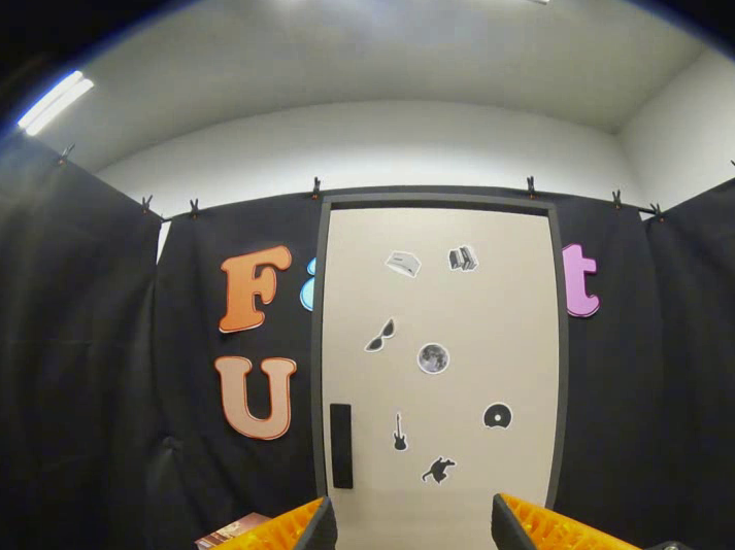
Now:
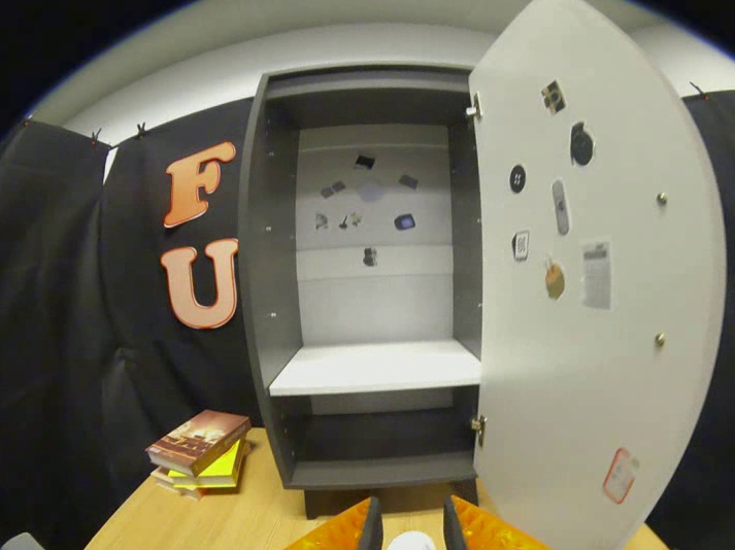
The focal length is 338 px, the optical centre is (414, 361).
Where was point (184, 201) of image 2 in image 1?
[239, 306]
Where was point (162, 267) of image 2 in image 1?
[216, 371]
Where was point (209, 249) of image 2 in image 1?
[265, 365]
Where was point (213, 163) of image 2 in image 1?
[269, 269]
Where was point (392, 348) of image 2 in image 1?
hidden
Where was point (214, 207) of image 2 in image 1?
[270, 320]
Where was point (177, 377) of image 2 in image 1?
[226, 477]
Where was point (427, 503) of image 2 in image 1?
out of view
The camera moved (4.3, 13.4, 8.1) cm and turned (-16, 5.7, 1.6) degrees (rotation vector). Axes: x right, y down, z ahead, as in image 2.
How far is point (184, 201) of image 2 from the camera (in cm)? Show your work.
Same point in image 1: (239, 306)
Lens distortion: too large to triangulate
Estimated depth ≈ 78.7 cm
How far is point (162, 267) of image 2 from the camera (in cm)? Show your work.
Same point in image 1: (216, 371)
Lens distortion: too large to triangulate
Estimated depth ≈ 84.9 cm
